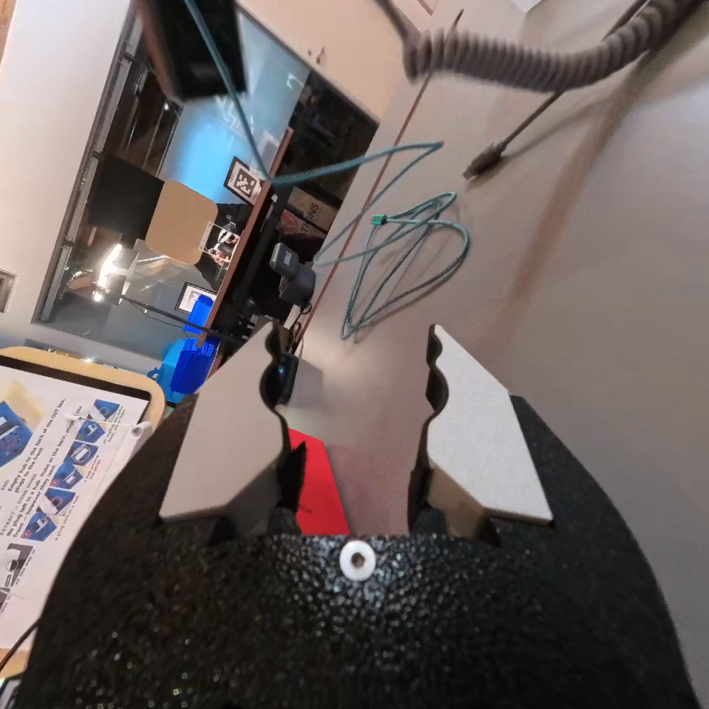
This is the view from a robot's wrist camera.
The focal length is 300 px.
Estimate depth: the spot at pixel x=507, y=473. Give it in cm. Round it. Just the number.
7
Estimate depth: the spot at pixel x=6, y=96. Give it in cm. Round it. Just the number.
255
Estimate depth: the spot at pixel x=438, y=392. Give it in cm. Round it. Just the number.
10
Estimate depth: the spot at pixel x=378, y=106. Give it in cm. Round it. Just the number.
350
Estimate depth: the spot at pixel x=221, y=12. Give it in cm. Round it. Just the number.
17
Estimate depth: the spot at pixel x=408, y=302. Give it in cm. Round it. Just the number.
26
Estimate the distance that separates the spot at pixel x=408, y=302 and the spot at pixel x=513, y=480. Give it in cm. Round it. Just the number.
20
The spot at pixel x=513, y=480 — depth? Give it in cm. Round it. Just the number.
7
